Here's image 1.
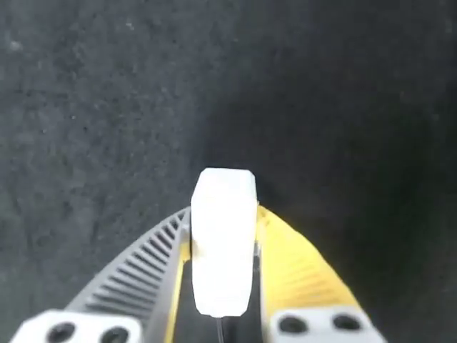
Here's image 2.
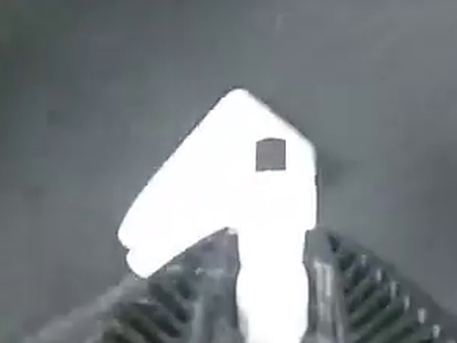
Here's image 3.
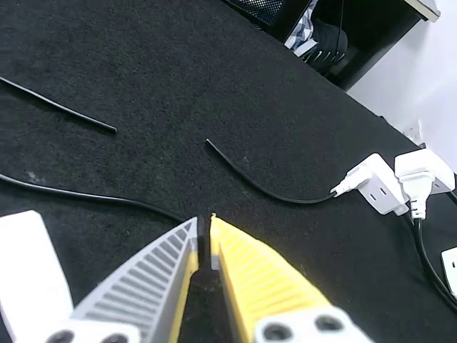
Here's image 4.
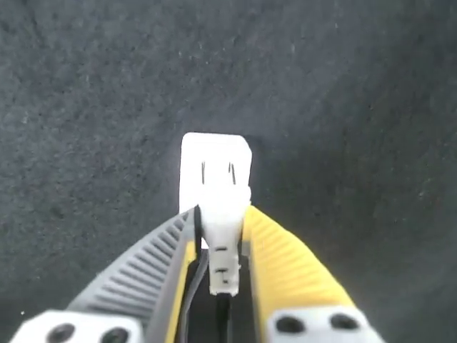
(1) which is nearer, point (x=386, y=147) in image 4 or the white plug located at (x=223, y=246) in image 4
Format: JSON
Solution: {"result": "white plug located at (x=223, y=246) in image 4"}
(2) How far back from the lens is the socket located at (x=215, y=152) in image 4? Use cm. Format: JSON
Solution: {"result_cm": 13.6}
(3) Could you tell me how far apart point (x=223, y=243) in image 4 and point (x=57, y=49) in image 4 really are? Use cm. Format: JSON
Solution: {"result_cm": 9.8}
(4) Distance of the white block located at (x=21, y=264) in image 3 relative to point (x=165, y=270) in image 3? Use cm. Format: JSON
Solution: {"result_cm": 6.3}
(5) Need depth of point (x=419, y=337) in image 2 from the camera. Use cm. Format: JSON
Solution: {"result_cm": 9.9}
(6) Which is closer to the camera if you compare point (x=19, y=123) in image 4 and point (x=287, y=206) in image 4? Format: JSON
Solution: {"result": "point (x=19, y=123) in image 4"}
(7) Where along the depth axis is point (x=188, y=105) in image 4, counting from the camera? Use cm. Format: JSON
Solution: {"result_cm": 13.9}
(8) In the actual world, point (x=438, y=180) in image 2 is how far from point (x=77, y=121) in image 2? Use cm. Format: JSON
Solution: {"result_cm": 10.3}
